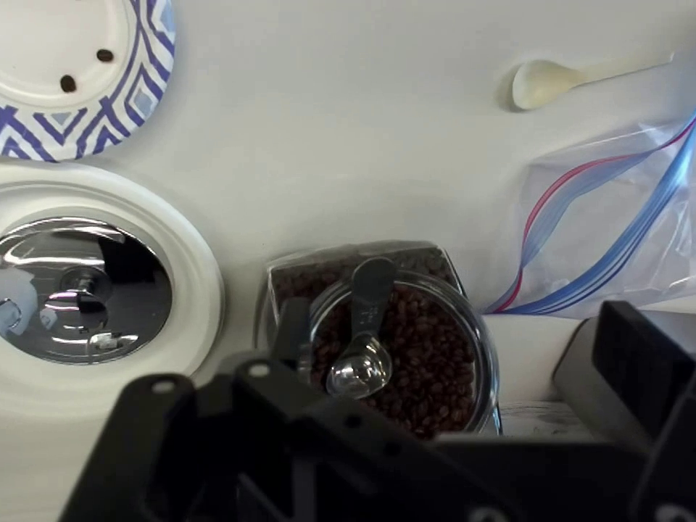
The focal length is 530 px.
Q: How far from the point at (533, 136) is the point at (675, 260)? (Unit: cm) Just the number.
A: 14.3
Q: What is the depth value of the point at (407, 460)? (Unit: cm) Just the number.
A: 8.1
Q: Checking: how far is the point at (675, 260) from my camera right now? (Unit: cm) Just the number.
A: 40.3
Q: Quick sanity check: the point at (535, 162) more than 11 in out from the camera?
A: yes
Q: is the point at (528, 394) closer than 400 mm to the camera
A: no
